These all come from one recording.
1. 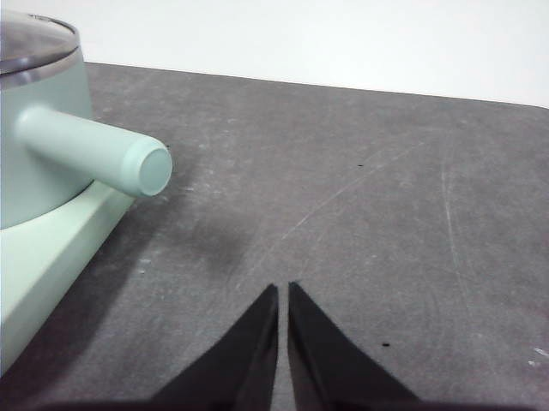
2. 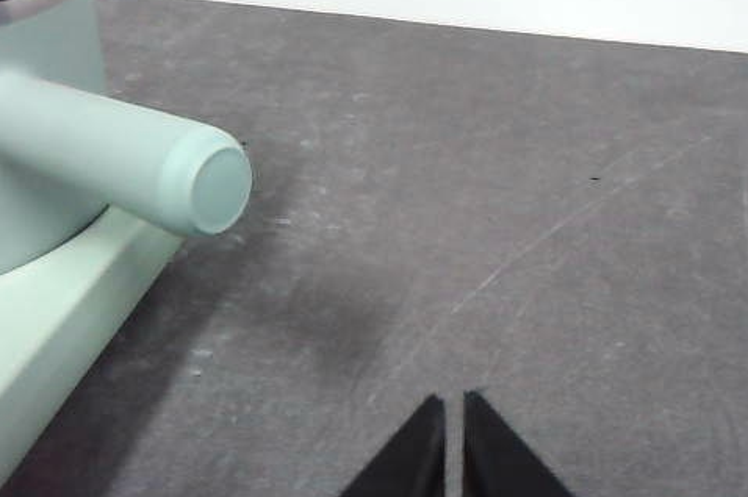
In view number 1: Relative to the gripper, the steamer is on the left.
